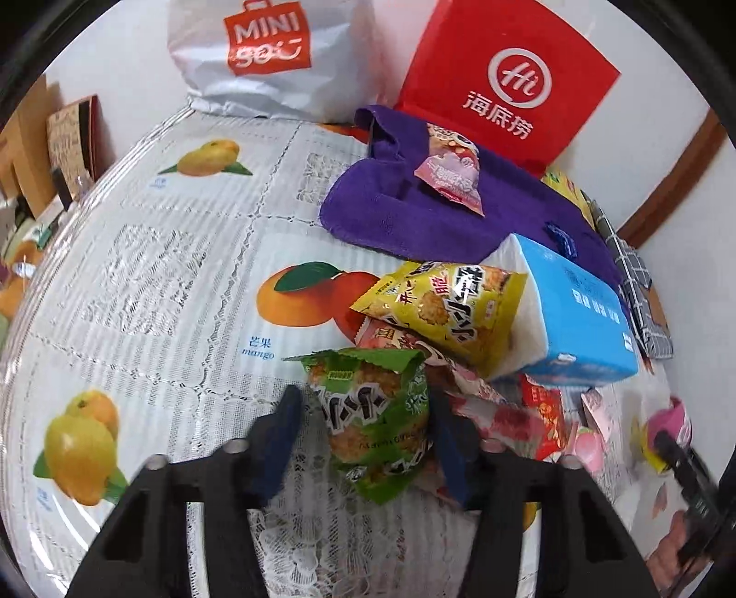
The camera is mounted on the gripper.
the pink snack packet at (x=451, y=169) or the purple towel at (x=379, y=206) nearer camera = purple towel
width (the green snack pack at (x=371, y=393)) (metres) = 0.040
